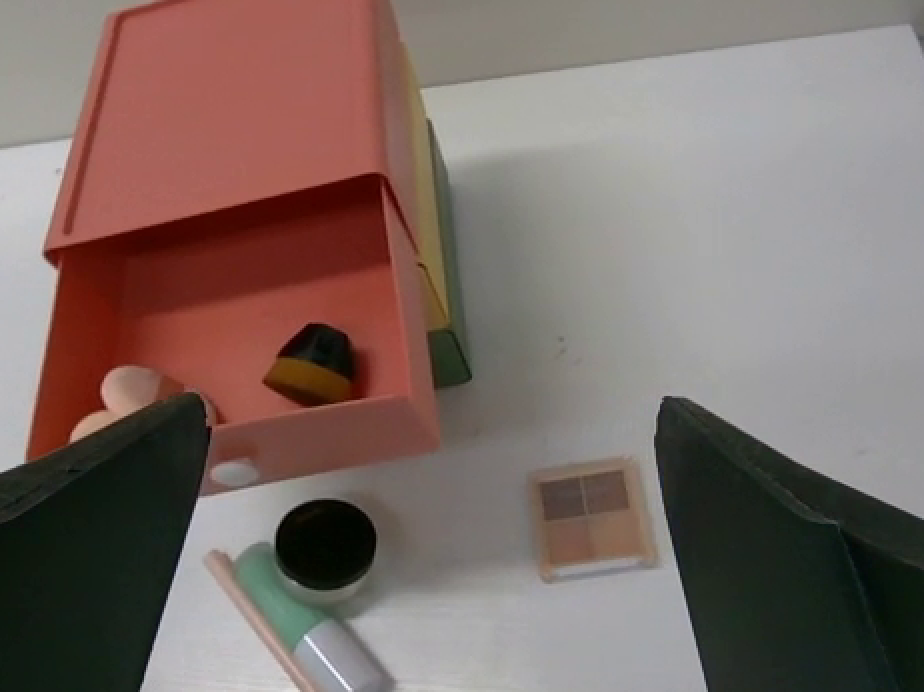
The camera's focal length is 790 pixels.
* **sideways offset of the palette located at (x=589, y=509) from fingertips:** right 8.5 cm
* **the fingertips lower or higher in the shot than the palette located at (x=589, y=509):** higher
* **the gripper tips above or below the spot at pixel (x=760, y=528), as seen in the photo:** above
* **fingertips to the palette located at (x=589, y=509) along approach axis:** 13.8 cm
